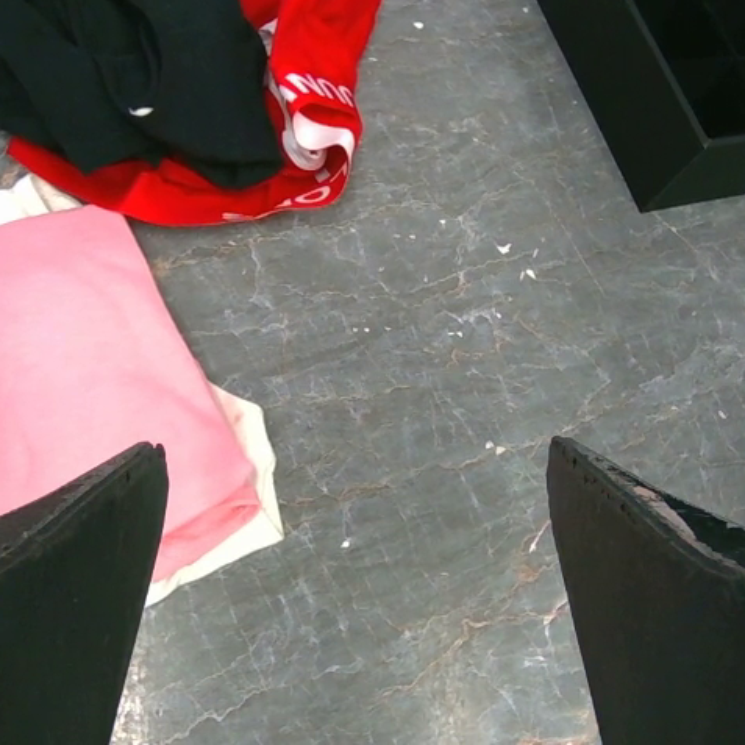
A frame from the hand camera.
### Taking the red cloth at pixel (317, 144) as the reference point, is the black garment at pixel (116, 77) to the right or to the left in the picture?
A: right B: left
B

### Is the gripper's fingertip position short of the black garment at pixel (116, 77) after moving 42 cm forward?
A: Yes B: No
B

### Does the gripper overshoot the red cloth at pixel (317, 144) with its fingertips when it advances 40 cm in its pointing direction?
A: Yes B: No
A

